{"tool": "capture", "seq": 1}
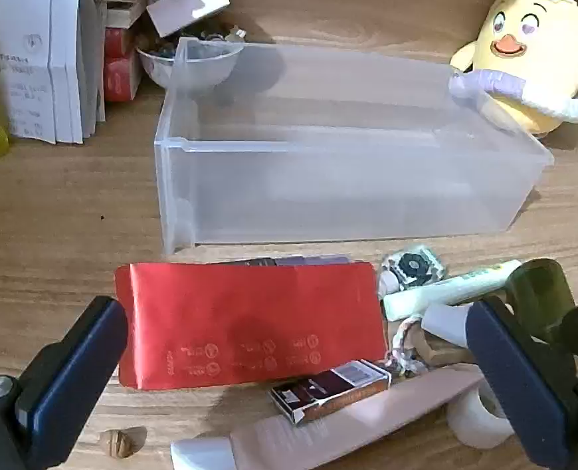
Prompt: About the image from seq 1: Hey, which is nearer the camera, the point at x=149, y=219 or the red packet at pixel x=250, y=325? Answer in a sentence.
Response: It looks like the red packet at pixel x=250, y=325 is nearer.

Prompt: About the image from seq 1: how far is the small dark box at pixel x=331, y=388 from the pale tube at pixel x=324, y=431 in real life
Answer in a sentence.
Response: I'd say 2.2 centimetres.

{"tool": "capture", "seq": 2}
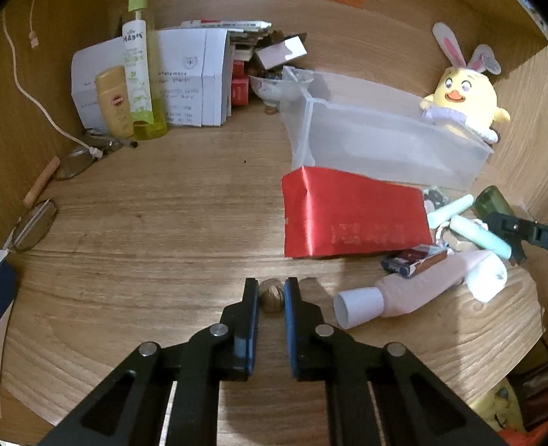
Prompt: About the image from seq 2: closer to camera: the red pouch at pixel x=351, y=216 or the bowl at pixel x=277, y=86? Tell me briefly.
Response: The red pouch, I think.

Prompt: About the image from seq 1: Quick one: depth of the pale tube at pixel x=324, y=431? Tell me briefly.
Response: Close to 15.6 centimetres.

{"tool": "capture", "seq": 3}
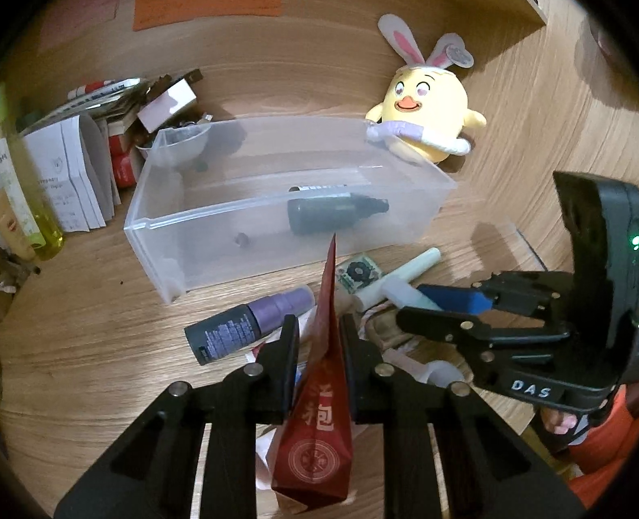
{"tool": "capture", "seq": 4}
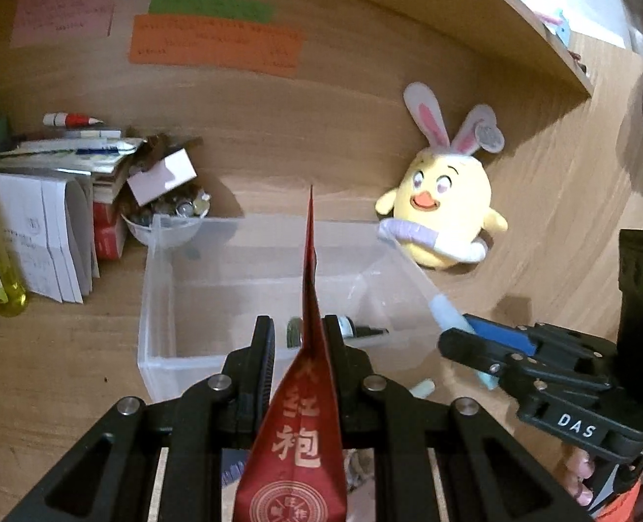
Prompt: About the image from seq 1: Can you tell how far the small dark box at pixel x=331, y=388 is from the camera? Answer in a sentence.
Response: I'd say 17.2 centimetres.

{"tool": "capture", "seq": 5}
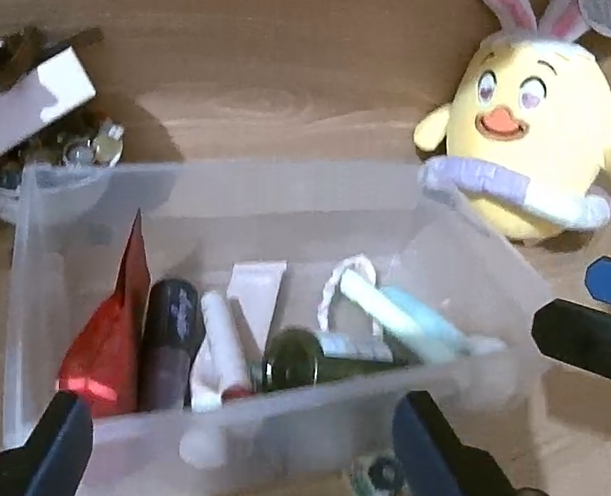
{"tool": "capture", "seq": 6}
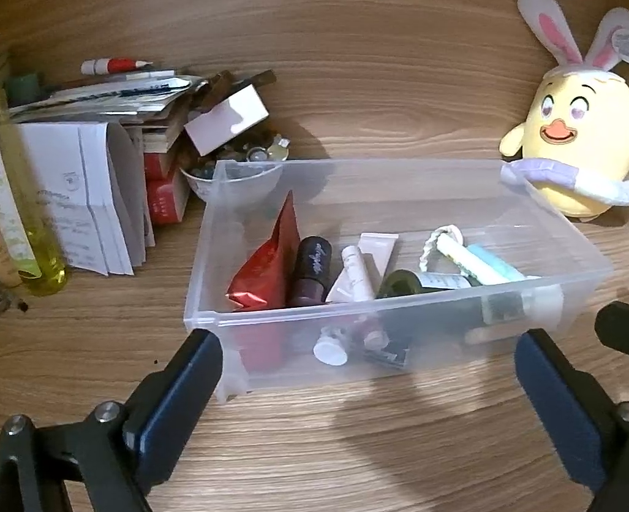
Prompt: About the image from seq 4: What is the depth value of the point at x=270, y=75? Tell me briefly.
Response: Depth: 32.0 centimetres.

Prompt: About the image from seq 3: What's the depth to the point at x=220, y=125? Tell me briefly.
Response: Estimated at 22.1 centimetres.

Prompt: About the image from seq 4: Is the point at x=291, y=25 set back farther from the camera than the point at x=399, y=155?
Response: No

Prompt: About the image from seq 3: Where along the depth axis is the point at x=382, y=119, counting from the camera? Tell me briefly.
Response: 37.3 centimetres, roughly.

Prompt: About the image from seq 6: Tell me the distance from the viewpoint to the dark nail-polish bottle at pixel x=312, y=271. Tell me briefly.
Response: About 26.1 centimetres.

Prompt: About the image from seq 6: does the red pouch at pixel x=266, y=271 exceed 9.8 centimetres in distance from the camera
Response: Yes

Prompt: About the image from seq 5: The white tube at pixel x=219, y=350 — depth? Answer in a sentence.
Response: The camera is 23.5 centimetres from the white tube at pixel x=219, y=350.

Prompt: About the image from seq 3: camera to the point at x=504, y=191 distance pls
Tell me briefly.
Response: 32.1 centimetres, roughly.

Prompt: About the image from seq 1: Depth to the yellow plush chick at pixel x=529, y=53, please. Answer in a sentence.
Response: That's 34.5 centimetres.

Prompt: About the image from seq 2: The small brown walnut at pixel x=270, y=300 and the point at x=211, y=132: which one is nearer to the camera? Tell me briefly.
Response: Looks like the small brown walnut at pixel x=270, y=300.

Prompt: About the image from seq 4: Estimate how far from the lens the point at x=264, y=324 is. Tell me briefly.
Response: Looks like 11.2 centimetres.

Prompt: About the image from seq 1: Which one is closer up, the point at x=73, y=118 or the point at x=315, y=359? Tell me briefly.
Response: Closer: the point at x=315, y=359

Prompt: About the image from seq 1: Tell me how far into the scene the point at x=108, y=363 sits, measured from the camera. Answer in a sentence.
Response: The depth is 9.5 centimetres.

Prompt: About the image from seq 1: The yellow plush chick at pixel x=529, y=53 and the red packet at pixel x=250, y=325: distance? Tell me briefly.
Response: Approximately 39.0 centimetres.

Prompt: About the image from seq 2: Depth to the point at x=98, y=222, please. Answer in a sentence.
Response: Its depth is about 16.0 centimetres.

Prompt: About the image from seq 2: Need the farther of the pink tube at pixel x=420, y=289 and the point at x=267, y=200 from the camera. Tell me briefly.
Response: The point at x=267, y=200.

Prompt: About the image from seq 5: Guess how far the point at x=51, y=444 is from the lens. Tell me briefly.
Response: About 8.0 centimetres from the camera.

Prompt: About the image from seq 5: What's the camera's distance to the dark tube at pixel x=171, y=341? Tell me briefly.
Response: Around 23.3 centimetres.

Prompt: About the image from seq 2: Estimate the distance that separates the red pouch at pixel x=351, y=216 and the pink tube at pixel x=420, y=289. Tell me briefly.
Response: Approximately 6.5 centimetres.

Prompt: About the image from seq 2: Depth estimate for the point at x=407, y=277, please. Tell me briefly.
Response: Roughly 12.8 centimetres from the viewpoint.

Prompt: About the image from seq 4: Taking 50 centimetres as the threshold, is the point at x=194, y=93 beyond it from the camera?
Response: No

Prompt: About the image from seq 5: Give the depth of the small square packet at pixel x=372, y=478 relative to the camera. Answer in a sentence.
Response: That's 21.7 centimetres.

